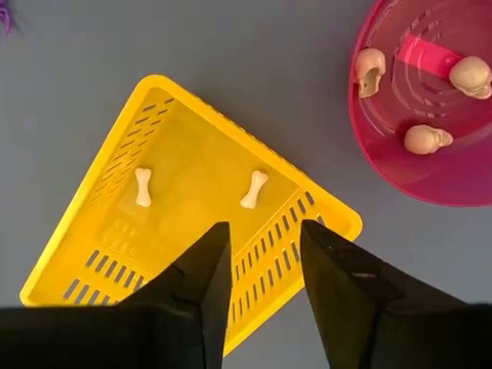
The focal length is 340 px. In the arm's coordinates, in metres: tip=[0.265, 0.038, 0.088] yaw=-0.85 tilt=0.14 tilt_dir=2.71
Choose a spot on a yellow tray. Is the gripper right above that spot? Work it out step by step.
Yellow tray: pixel (182, 163)
Spot straight below the gripper: (274, 151)
Error right in the image ≈ -0.053 m
Error up in the image ≈ -0.009 m
Image right, in the arm's axes = (cos(yaw), sin(yaw)) = (cos(-0.85), sin(-0.85)) = (0.660, -0.751)
Image up, in the arm's axes = (-sin(yaw), cos(yaw)) = (0.751, 0.660)
Move = error right × image right + error up × image up = -0.053 × (0.660, -0.751) + (-0.009) × (0.751, 0.660) = (-0.042, 0.034) m
Target = tip + move = (0.265, 0.038) + (-0.042, 0.034) = (0.223, 0.072) m
Distance to move = √((-0.042)² + 0.034²) = 0.054 m
Lined up (within 0.02 m)? 0.054 ≥ 0.02, so no
